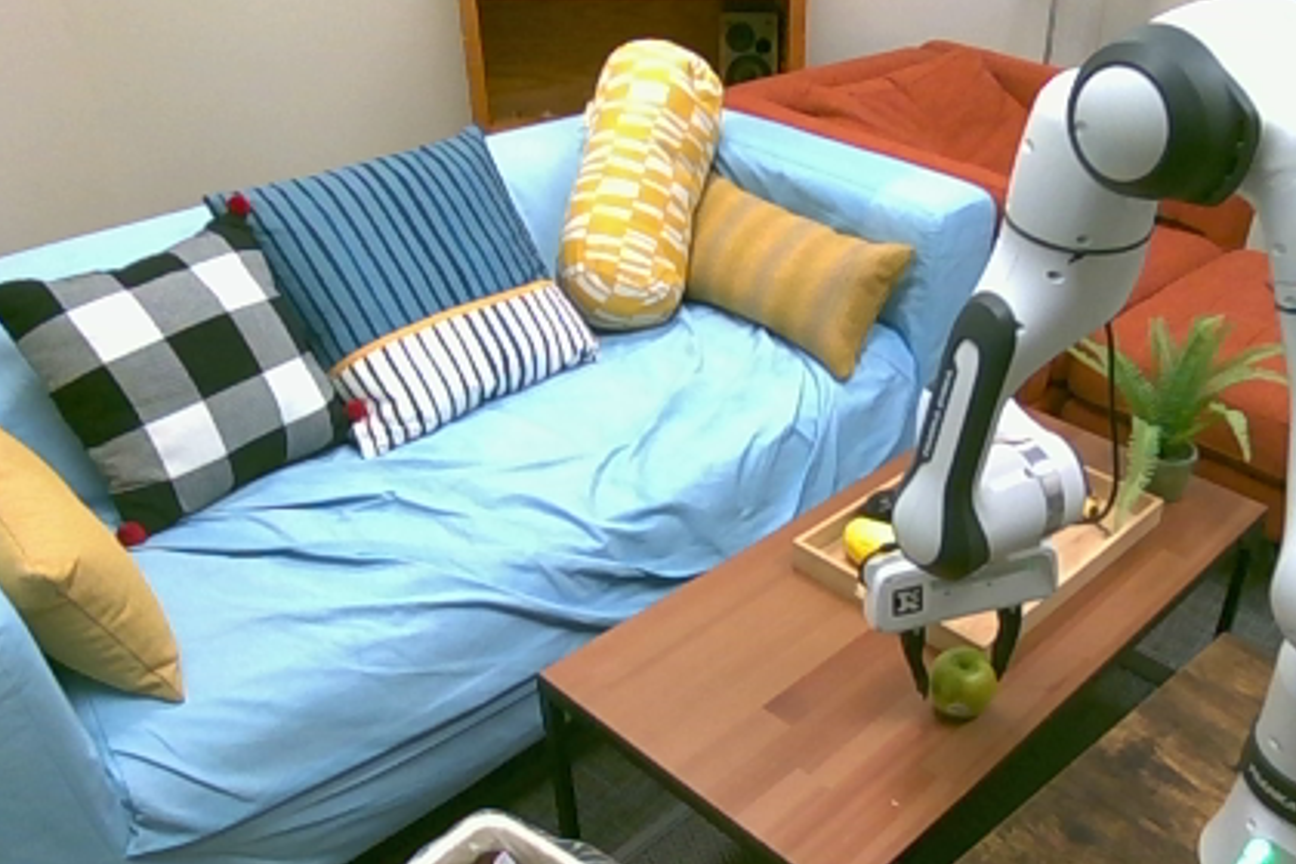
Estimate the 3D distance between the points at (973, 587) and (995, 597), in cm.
2.8
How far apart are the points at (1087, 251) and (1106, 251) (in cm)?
1.3
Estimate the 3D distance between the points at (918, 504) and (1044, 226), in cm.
25.1
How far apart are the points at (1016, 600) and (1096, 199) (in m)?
0.47
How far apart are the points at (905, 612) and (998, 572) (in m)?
0.10
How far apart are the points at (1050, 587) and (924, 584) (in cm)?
13.7
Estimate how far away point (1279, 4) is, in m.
0.77
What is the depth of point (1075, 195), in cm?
87.9
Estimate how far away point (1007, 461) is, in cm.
104.7
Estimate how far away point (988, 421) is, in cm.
95.9
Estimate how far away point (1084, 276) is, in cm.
90.7
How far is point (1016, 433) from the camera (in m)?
1.08
